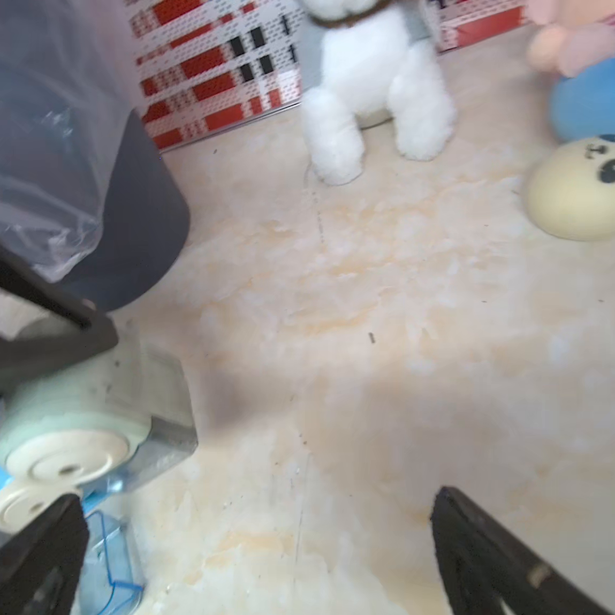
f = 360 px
**How far does the TCP still need to travel forward to reach the level of the grey sharpener near 84,389 (millimetres)?**
Around 59 millimeters.

**Which way, and how far, should the hand shift sideways to be centered on the grey sharpener near 84,389 (millimetres)?**
Left by 73 millimeters.

